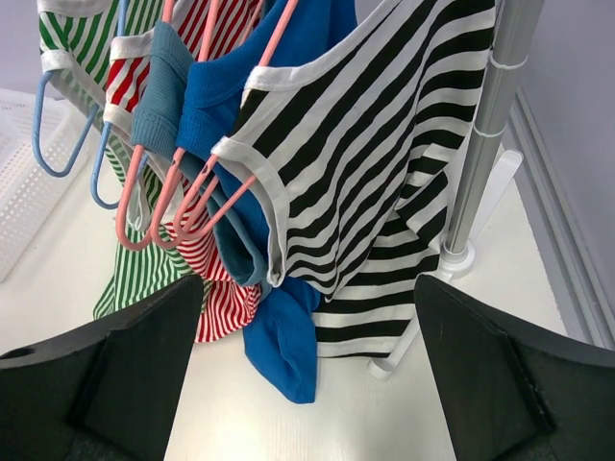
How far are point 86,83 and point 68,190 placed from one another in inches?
19.79

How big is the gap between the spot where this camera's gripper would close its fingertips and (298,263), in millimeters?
243

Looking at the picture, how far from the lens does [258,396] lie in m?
0.474

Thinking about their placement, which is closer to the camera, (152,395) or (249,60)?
(152,395)

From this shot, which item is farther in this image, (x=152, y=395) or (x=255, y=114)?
(x=255, y=114)

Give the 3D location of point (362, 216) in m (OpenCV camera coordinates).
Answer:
(0.057, -0.020, 0.419)

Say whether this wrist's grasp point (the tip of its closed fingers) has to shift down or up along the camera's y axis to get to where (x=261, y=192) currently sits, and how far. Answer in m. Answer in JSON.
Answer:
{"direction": "up", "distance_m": 0.049}

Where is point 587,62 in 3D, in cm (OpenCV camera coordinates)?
(35.6, -22.2, 48.0)

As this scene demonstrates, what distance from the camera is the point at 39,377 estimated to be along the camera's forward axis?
61mm

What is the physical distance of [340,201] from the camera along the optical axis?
1.176ft

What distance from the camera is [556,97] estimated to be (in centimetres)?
55.4

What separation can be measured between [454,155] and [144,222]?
0.353 meters

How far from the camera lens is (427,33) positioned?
1.033 ft

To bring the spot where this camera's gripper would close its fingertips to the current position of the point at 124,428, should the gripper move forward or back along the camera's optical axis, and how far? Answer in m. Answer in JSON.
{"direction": "back", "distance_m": 0.061}

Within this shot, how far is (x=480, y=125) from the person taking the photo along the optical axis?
0.280 metres

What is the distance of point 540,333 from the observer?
86mm

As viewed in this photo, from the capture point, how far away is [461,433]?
0.104m

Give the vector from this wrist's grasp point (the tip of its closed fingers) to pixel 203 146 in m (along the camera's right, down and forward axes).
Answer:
(-0.060, -0.070, 0.064)

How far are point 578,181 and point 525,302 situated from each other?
0.199 m

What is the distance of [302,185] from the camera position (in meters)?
0.286

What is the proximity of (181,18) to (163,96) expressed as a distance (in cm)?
6.1

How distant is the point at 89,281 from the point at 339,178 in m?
0.471

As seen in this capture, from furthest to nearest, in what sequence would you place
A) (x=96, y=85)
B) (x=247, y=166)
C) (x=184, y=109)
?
(x=96, y=85), (x=247, y=166), (x=184, y=109)

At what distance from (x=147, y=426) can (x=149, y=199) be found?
30.1cm

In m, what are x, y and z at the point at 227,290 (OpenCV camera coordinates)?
(-0.109, 0.072, 0.486)

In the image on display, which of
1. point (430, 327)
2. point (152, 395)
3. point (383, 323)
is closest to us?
point (152, 395)

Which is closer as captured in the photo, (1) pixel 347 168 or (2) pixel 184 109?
(2) pixel 184 109
